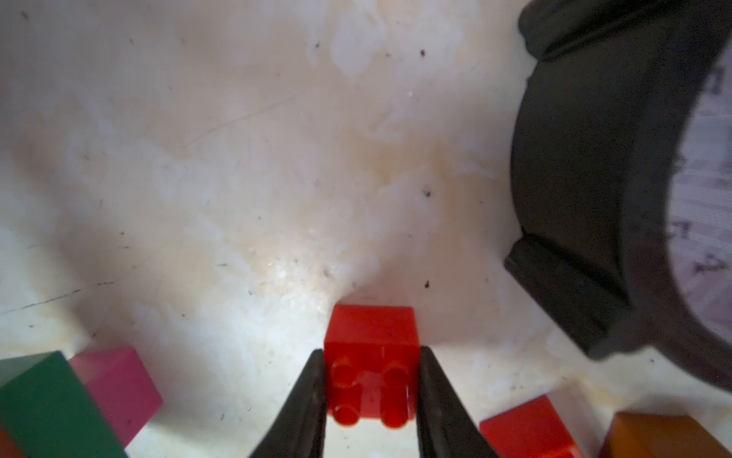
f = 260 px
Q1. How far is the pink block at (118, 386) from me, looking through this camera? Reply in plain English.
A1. 0.107 m or so.

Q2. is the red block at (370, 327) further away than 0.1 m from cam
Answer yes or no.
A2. No

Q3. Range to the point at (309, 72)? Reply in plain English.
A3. It's about 0.079 m away.

